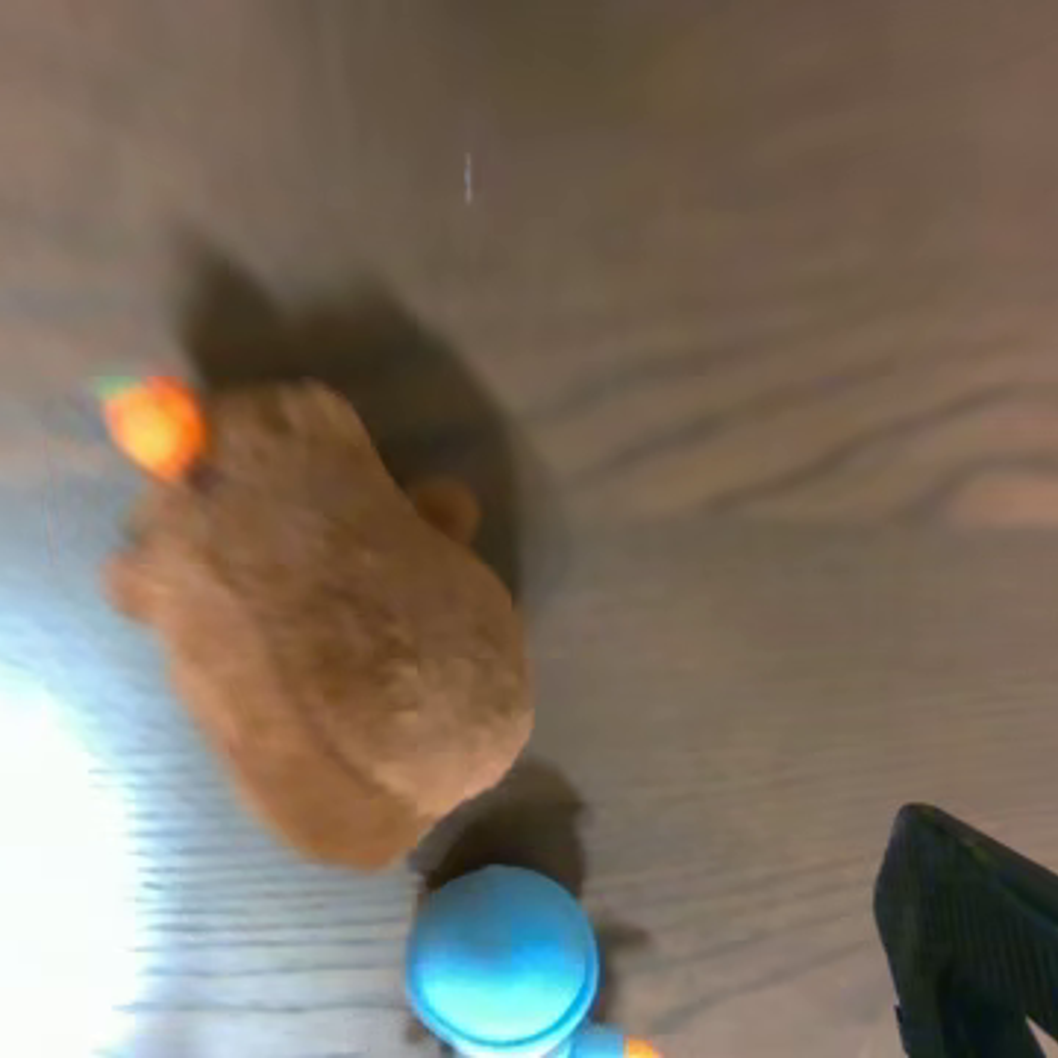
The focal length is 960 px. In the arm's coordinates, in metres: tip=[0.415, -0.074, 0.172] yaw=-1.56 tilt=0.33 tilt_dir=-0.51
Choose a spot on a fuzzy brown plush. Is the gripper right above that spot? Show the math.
Fuzzy brown plush: pixel (321, 603)
Going straight down, the gripper lands at: (327, 625)
Gap right in the picture ≈ -0.001 m
Gap up in the picture ≈ 0.004 m
Picture right, in the arm's axes = (cos(yaw), sin(yaw)) = (cos(-1.56), sin(-1.56)) = (0.011, -1.000)
Picture up, in the arm's axes = (-sin(yaw), cos(yaw)) = (1.000, 0.011)
Move = gap right × picture right + gap up × picture up = -0.001 × (0.011, -1.000) + 0.004 × (1.000, 0.011) = (0.004, 0.001) m
Goal = tip + move = (0.415, -0.074) + (0.004, 0.001) = (0.419, -0.073) m
Length of the move = √(0.004² + 0.001²) = 0.004 m
Lined up (within 0.02 m)? 0.004 < 0.02, so yes
